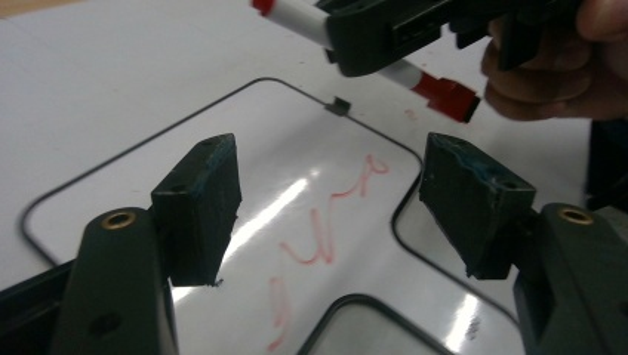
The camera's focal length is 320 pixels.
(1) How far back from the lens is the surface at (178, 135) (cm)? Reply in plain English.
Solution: The distance from the camera to the surface at (178, 135) is 22.1 cm.
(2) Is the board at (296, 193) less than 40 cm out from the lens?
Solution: Yes
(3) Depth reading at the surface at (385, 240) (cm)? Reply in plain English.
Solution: The camera is separated from the surface at (385, 240) by 18.9 cm.
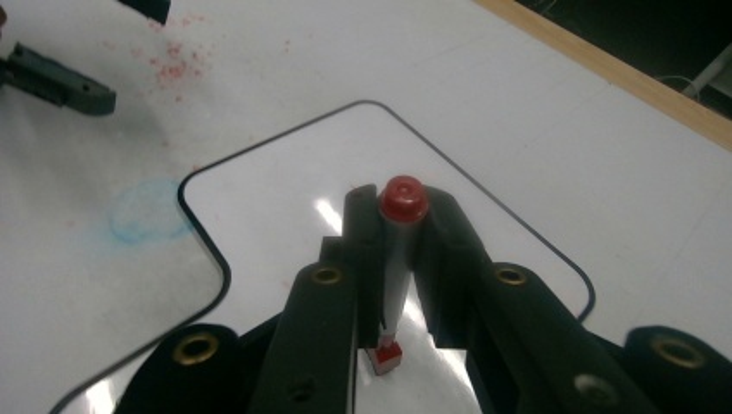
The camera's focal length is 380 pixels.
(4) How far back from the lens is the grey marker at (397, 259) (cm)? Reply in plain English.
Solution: The distance from the camera to the grey marker at (397, 259) is 9.6 cm.
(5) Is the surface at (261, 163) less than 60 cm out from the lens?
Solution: Yes
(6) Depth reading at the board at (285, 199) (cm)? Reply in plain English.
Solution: The camera is separated from the board at (285, 199) by 22.3 cm.
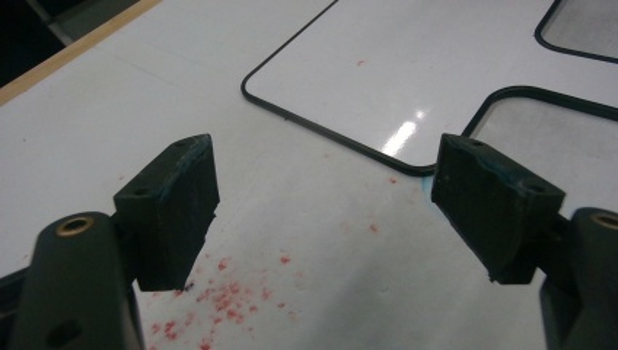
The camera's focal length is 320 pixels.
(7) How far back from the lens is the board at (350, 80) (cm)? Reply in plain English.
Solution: The distance from the camera to the board at (350, 80) is 21.5 cm.
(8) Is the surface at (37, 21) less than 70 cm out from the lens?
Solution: No
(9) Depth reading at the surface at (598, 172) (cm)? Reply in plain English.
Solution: The camera is separated from the surface at (598, 172) by 14.7 cm.
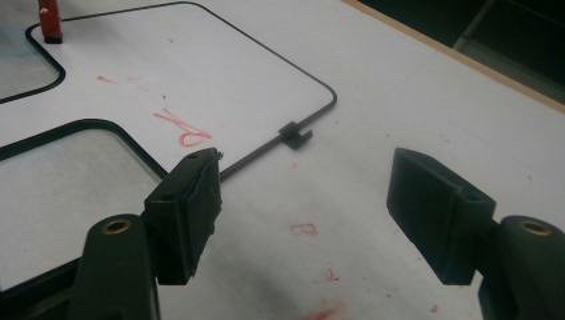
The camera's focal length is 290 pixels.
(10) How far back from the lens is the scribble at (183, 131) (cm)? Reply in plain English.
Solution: The distance from the camera to the scribble at (183, 131) is 18.3 cm.
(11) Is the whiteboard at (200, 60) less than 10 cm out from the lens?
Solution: No
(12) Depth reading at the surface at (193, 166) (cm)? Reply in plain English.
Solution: The camera is separated from the surface at (193, 166) by 8.5 cm.
